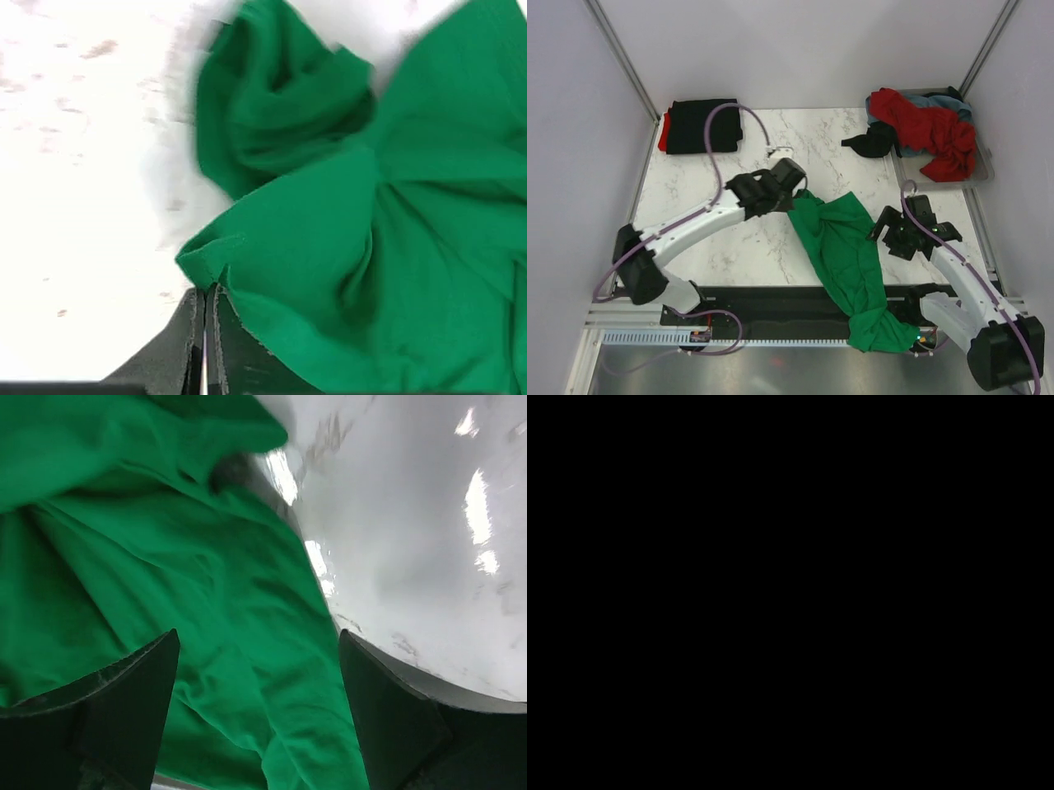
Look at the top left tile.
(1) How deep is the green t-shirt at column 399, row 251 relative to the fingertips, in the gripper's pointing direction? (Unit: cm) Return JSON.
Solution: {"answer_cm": 11.7}
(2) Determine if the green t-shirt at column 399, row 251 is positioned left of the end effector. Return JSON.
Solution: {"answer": false}
